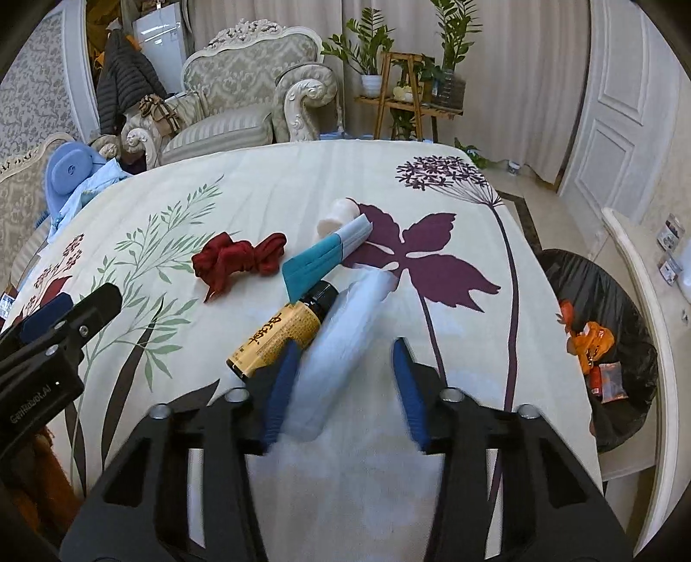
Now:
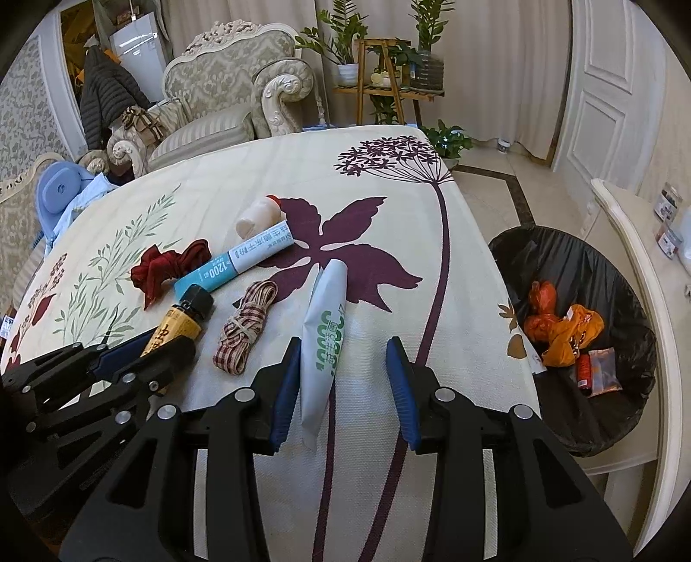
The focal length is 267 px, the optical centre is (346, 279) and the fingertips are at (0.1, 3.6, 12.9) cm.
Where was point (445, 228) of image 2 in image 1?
[507, 247]
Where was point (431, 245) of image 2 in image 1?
[501, 261]
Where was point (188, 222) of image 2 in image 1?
[246, 214]
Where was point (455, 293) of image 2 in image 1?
[524, 302]
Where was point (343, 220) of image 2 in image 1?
[422, 231]
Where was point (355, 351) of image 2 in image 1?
[460, 347]
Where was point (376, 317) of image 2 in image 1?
[472, 318]
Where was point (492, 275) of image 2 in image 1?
[547, 289]
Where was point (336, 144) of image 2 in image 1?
[391, 157]
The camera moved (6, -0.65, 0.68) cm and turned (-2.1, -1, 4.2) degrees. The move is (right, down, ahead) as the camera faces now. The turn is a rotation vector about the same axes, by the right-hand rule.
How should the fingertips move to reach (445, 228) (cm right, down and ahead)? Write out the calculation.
Match in image 1: (507, 247)
Lens distortion: too large to triangulate
Depth ≈ 16.9 cm
Right of the camera ≈ 6.6 cm
Down from the camera ≈ -3.4 cm
Offset = (right, down, depth) - fingertips = (6.6, -3.4, 16.9) - (0.1, 3.6, 12.9) = (6.5, -7.0, 4.0) cm
Would closing now pinch that exact spot? no
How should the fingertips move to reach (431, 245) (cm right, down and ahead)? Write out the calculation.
Match in image 1: (501, 261)
Lens distortion: too large to triangulate
Depth ≈ 15.9 cm
Right of the camera ≈ 5.3 cm
Down from the camera ≈ -2.1 cm
Offset = (right, down, depth) - fingertips = (5.3, -2.1, 15.9) - (0.1, 3.6, 12.9) = (5.2, -5.7, 3.0) cm
Would closing now pinch that exact spot? no
